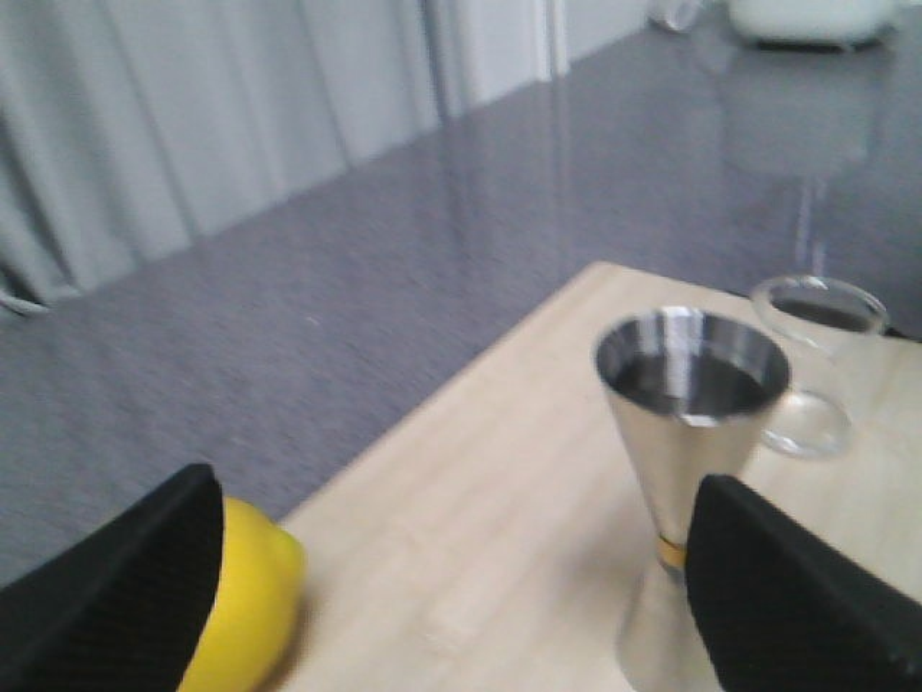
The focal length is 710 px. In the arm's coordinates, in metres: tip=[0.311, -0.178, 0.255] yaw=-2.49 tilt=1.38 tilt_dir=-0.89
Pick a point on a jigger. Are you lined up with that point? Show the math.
Jigger: pixel (692, 434)
Where the gripper would land if lowered straight down: below the picture
Offset right in the picture ≈ 0.053 m
Offset up in the picture ≈ 0.049 m
Picture right, in the arm's axes = (cos(yaw), sin(yaw)) = (cos(-2.49), sin(-2.49)) = (-0.795, -0.606)
Picture up, in the arm's axes = (-sin(yaw), cos(yaw)) = (0.606, -0.795)
Move = offset right × picture right + offset up × picture up = 0.053 × (-0.795, -0.606) + 0.049 × (0.606, -0.795) = (-0.012, -0.071) m
Goal = tip + move = (0.311, -0.178) + (-0.012, -0.071) = (0.299, -0.249) m
Distance to move = √((-0.012)² + (-0.071)²) = 0.072 m
Lined up (within 0.02 m)? 0.072 ≥ 0.02, so no
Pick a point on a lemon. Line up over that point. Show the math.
Lemon: pixel (252, 613)
Where the gripper would land if lowered straight down: below the picture
Offset right in the picture ≈ -0.072 m
Offset up in the picture ≈ 0.055 m
Picture right, in the arm's axes = (cos(yaw), sin(yaw)) = (cos(-2.49), sin(-2.49)) = (-0.795, -0.606)
Picture up, in the arm's axes = (-sin(yaw), cos(yaw)) = (0.606, -0.795)
Move = offset right × picture right + offset up × picture up = -0.072 × (-0.795, -0.606) + 0.055 × (0.606, -0.795) = (0.091, 0.000) m
Goal = tip + move = (0.311, -0.178) + (0.091, 0.000) = (0.402, -0.178) m
Distance to move = √(0.091² + 0.000²) = 0.091 m
Lined up already (within 0.02 m)? 0.091 ≥ 0.02, so no
